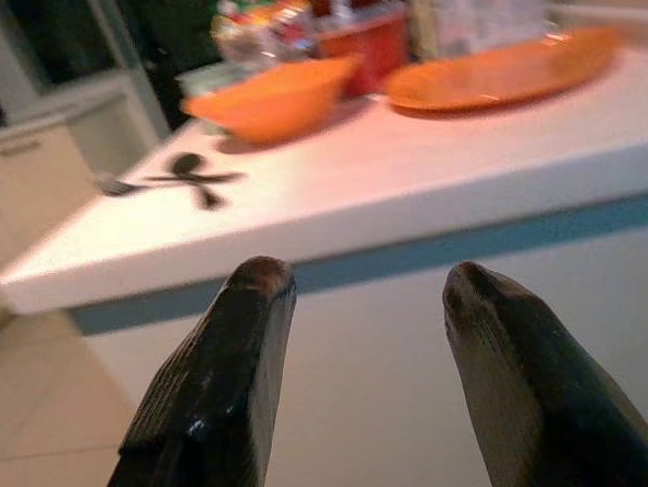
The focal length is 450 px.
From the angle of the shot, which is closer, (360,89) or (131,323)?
(131,323)

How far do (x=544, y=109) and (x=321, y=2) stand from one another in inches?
16.15

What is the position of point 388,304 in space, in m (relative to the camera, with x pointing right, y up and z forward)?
(0.050, -0.047, 0.341)

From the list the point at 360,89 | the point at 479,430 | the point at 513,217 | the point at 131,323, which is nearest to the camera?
the point at 479,430

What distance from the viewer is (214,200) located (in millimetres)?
390

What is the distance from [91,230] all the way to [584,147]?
0.408m

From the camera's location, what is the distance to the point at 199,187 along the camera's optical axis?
17.09 inches

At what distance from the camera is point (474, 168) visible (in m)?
0.291

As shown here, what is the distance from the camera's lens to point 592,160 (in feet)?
0.865

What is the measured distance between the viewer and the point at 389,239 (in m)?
0.299

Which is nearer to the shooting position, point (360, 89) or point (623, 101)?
point (623, 101)

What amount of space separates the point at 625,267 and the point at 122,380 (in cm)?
42.1

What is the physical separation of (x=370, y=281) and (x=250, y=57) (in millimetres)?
467

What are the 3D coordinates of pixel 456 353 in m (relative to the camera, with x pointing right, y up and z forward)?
(0.031, -0.025, 0.101)

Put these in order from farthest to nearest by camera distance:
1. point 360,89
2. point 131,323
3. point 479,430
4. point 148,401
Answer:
point 360,89
point 131,323
point 479,430
point 148,401

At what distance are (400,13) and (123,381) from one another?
19.35 inches

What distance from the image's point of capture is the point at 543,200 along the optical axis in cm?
27.7

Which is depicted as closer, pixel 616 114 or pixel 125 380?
pixel 616 114

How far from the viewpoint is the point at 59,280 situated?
33.9 cm

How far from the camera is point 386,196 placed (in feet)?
0.952

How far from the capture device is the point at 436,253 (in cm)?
31.3

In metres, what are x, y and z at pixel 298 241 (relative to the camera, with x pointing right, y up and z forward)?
(-0.017, 0.001, 0.308)

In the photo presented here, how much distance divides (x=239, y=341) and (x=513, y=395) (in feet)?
0.138
